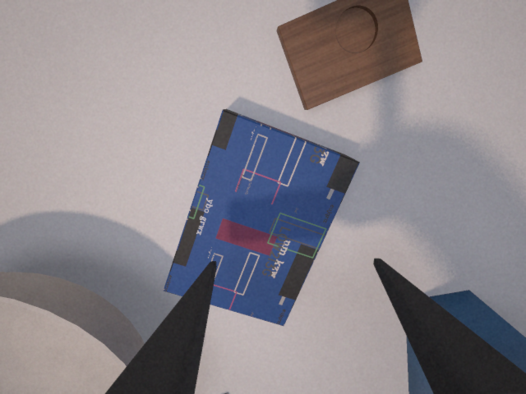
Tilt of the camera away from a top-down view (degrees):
17
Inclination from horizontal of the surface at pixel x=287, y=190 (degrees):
0
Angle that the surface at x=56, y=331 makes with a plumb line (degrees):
90
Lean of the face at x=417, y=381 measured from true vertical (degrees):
0
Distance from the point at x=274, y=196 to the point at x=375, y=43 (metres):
0.11
